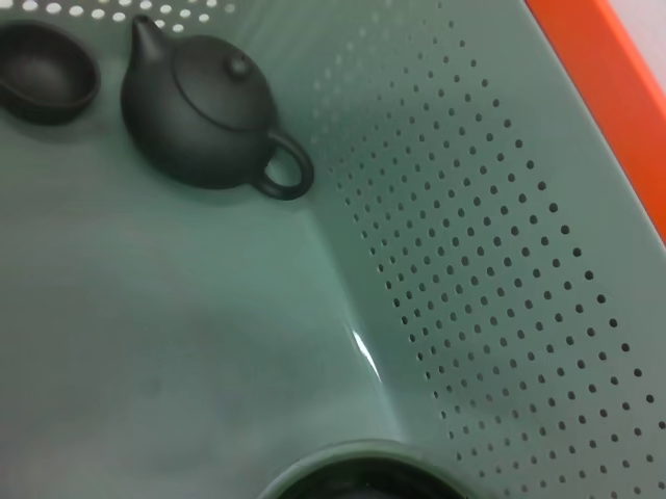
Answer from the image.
1. What would you say the width of the dark teapot at [200, 113] is? In mm, please. Leave out the unit.
90
